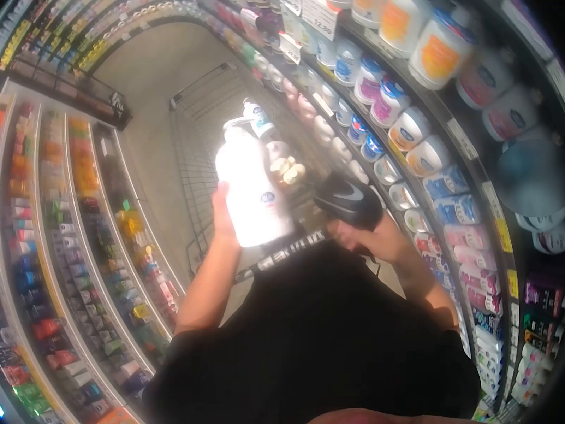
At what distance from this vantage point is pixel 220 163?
35.0cm

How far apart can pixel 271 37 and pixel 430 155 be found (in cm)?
90.0

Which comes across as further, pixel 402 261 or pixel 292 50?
pixel 292 50

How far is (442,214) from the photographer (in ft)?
1.794

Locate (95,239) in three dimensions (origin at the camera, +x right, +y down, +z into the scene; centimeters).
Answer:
(-106.0, 16.3, 89.0)

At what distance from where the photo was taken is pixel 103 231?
3.214 ft

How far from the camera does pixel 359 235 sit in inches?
12.40

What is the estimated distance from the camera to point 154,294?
118.9 centimetres

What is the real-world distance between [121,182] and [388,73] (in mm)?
1776

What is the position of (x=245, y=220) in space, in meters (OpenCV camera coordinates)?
(-0.059, 0.014, 0.346)

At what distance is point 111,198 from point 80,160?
0.387 metres

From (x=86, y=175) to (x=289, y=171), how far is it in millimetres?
1387

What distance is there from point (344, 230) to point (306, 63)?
0.720 meters

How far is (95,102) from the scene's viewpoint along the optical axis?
3.906 ft

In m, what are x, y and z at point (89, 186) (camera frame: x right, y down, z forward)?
(-1.276, -0.168, 1.012)

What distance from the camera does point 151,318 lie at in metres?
0.988

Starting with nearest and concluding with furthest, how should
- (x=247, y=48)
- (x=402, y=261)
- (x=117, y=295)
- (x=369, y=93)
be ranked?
(x=402, y=261) < (x=369, y=93) < (x=117, y=295) < (x=247, y=48)

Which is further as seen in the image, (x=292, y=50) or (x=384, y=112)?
(x=292, y=50)

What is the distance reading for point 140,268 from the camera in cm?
116.2

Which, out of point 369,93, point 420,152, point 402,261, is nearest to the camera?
point 402,261

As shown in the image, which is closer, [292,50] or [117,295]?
[292,50]

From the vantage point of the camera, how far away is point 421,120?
1.496 feet

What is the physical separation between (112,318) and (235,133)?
3.523ft
